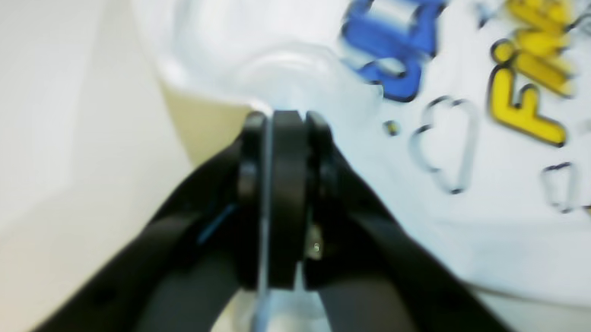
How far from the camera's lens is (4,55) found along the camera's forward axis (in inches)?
8.08

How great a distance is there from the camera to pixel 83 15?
0.729ft

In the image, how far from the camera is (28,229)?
0.193m

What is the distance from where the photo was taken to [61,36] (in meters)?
0.216

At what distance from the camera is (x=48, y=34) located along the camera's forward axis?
8.43 inches

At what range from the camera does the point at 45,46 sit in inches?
8.37

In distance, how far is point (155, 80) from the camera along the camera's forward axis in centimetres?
22.8

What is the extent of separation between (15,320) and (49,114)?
9.9cm

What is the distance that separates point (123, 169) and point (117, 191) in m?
0.012

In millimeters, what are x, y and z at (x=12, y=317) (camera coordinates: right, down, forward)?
(-129, 69, 184)

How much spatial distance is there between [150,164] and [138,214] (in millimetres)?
27

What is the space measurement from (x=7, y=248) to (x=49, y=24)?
0.117m

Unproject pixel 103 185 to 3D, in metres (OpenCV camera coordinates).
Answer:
(-0.098, 0.010, 0.209)

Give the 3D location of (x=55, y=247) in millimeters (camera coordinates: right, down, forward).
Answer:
(-115, 39, 196)

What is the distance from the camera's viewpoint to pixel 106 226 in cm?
20.5

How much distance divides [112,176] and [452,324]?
7.55 inches

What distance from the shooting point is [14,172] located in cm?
19.6
